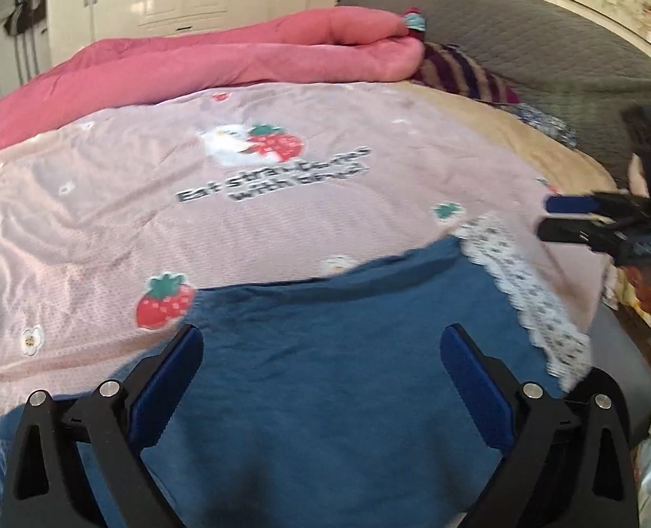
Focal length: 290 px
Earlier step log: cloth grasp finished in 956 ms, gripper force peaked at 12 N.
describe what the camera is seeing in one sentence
Black gripper fingers with blue pads are over a blue cloth with white lace trim, lying on a pale pink bed cover printed with strawberries.
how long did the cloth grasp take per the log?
956 ms
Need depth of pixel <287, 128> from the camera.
The depth is 42.7 centimeters.
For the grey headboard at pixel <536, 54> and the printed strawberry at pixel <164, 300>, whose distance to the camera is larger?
The grey headboard is more distant.
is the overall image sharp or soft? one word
Soft
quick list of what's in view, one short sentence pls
A bed with a printed cover, a folded pink quilt, a blue cloth with lace, a striped item, white cabinetry and gripper parts.
